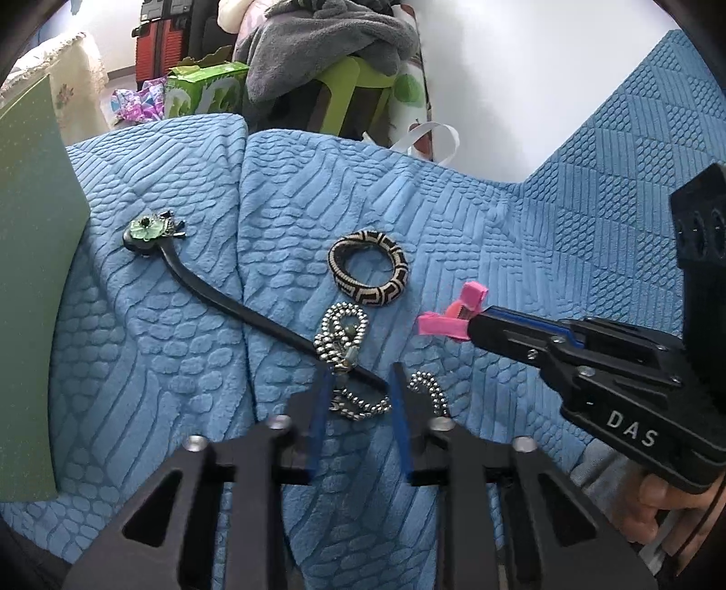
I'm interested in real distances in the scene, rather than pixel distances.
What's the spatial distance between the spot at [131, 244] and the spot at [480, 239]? 27.6 cm
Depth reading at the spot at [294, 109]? 53.5 cm
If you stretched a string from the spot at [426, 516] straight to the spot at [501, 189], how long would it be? 40.1 cm
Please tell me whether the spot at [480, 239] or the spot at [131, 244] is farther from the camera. the spot at [480, 239]
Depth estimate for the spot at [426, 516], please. 10.9 cm
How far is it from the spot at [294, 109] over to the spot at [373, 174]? 48.6 cm
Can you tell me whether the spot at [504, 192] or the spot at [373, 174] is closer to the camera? the spot at [373, 174]
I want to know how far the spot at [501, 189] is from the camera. 34.8 cm
